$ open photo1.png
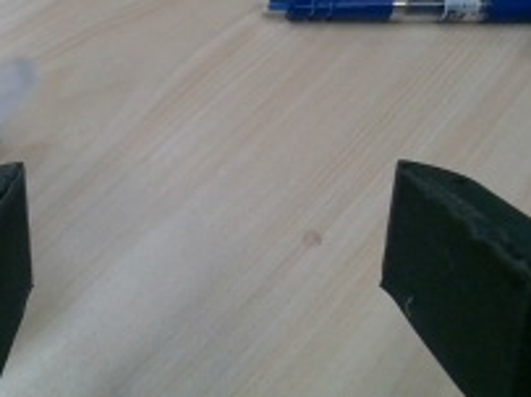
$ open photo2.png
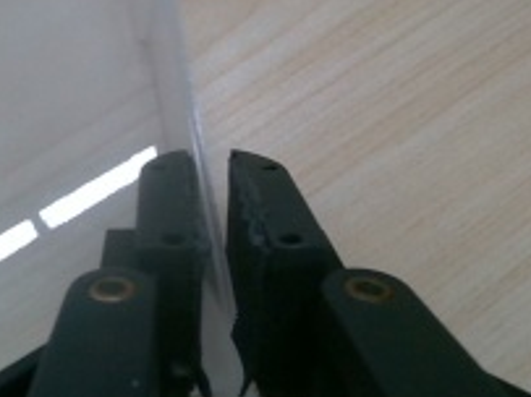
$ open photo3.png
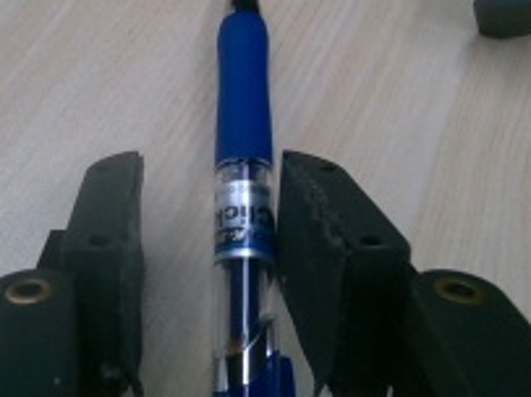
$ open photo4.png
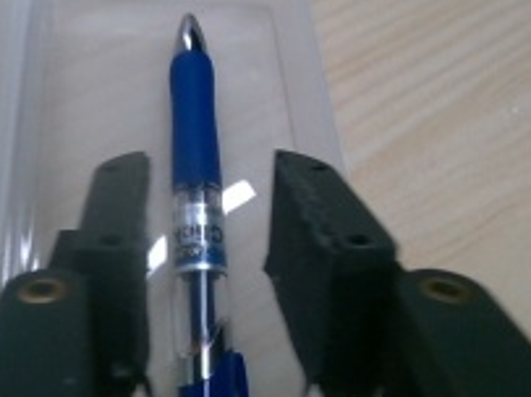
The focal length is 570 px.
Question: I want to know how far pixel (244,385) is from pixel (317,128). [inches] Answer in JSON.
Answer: {"value_in": 3.3}

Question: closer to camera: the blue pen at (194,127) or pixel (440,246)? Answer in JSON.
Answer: {"value": "blue pen at (194,127)"}

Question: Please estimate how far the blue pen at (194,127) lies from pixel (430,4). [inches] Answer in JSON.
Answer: {"value_in": 4.4}

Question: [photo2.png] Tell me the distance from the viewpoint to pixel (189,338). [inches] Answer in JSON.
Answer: {"value_in": 3.1}

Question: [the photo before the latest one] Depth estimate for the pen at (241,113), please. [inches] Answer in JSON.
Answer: {"value_in": 4.0}

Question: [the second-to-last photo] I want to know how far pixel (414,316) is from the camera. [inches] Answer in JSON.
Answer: {"value_in": 2.9}

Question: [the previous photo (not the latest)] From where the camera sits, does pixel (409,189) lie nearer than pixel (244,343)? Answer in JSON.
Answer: {"value": false}

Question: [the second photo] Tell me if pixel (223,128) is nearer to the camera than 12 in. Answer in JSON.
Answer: {"value": true}

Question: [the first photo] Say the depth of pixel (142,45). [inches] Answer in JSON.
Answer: {"value_in": 8.6}

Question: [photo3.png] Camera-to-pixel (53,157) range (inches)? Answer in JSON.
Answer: {"value_in": 4.5}

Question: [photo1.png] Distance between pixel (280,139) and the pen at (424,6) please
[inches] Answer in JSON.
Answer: {"value_in": 3.7}

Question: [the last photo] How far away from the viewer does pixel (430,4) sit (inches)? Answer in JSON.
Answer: {"value_in": 7.8}

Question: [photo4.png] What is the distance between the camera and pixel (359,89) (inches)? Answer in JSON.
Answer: {"value_in": 6.8}

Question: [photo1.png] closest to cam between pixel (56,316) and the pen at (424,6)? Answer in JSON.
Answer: {"value": "pixel (56,316)"}

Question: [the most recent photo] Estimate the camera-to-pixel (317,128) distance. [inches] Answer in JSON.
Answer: {"value_in": 6.4}

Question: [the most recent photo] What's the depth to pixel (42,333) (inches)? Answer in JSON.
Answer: {"value_in": 2.4}

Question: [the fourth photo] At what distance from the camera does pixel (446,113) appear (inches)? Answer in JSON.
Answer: {"value_in": 7.0}

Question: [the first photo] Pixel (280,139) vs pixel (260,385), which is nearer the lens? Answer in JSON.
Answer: {"value": "pixel (260,385)"}

